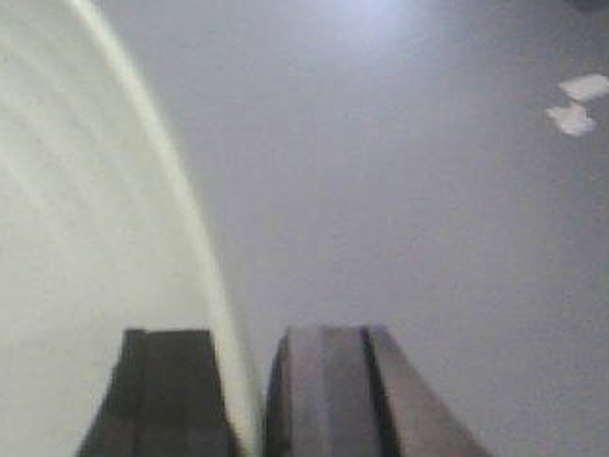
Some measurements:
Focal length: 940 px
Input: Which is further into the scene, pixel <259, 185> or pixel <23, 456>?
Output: pixel <259, 185>
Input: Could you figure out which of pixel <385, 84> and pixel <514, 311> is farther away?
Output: pixel <385, 84>
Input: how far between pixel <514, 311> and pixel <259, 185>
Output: about 0.49 m
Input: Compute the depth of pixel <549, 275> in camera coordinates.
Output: about 1.30 m
